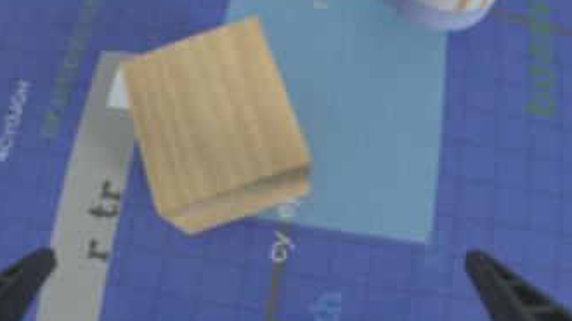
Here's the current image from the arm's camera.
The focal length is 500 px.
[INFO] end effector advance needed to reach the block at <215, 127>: 1.0 inches
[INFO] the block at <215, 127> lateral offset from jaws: left by 0.5 inches
